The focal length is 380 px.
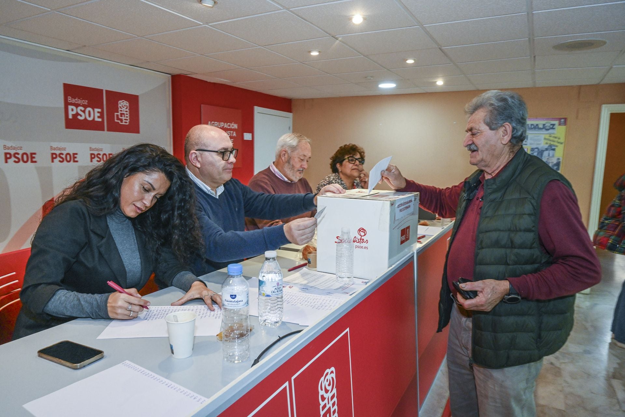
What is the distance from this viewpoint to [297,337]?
1.11 m

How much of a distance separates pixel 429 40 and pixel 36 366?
10.9 feet

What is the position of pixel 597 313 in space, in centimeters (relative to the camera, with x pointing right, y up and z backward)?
(285, -105, -378)

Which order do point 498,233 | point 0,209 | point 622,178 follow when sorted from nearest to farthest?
point 498,233, point 622,178, point 0,209

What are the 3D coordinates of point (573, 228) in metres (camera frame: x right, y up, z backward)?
(0.92, -0.07, -1.33)

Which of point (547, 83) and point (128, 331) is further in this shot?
point (547, 83)

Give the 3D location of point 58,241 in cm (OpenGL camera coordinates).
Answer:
(-87, -11, -130)

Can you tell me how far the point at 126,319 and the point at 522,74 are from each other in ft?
15.6

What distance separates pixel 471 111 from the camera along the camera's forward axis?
5.42ft

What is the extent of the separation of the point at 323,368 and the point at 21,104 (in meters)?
3.72

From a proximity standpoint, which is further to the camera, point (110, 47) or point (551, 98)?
point (551, 98)

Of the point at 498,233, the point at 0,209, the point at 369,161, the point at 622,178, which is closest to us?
the point at 498,233

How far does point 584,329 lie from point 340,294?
3.16m

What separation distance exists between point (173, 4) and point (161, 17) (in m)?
0.28

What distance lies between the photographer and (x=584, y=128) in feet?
16.3

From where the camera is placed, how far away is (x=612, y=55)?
3506 millimetres

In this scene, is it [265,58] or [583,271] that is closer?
[583,271]

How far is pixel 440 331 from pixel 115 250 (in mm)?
1523

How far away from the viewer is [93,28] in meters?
2.97

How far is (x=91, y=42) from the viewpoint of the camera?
336 cm

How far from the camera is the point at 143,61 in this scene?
401 centimetres

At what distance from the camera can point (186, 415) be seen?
0.77 metres

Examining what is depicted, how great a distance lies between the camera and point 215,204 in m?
2.06
